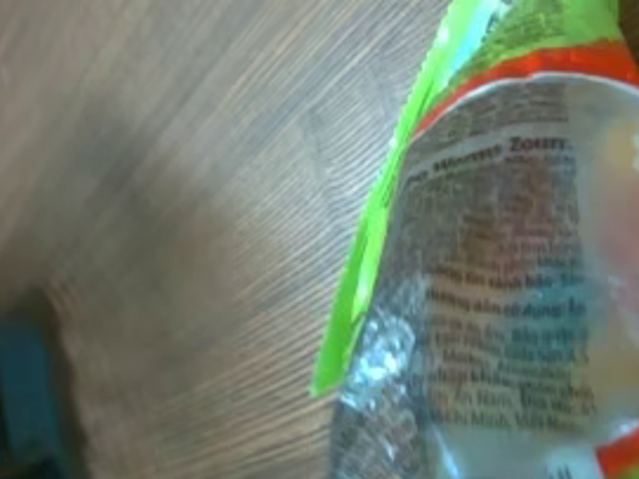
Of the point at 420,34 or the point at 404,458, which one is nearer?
the point at 404,458

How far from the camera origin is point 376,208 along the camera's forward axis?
0.221 meters

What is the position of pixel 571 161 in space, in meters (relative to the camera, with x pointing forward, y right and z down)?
(0.104, 0.035, -0.011)

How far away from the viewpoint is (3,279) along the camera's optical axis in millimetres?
493

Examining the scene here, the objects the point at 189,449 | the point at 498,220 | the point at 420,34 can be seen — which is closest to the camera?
the point at 498,220

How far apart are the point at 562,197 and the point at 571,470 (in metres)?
0.038

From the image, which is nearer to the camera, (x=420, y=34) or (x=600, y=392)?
(x=600, y=392)

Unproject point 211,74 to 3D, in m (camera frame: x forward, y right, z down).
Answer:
(0.294, -0.041, -0.063)

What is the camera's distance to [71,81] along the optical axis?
400 millimetres

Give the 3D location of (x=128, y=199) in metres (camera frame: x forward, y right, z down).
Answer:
(0.353, -0.085, -0.018)

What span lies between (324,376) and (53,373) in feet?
0.785

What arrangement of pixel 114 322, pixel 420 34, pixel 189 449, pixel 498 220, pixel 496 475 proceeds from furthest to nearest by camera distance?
pixel 114 322 → pixel 189 449 → pixel 420 34 → pixel 498 220 → pixel 496 475

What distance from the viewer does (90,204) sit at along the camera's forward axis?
1.267ft

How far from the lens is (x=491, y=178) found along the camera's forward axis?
10.6 cm

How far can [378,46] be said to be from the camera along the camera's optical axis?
0.724ft

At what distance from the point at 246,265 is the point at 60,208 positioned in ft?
0.582

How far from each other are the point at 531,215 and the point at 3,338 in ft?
1.263

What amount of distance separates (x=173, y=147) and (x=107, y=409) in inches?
5.48

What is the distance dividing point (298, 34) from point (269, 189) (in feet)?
0.176

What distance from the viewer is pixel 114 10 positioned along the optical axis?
35.7 centimetres

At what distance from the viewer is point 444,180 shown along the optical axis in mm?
112

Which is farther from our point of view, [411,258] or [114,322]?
[114,322]

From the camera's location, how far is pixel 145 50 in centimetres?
33.6
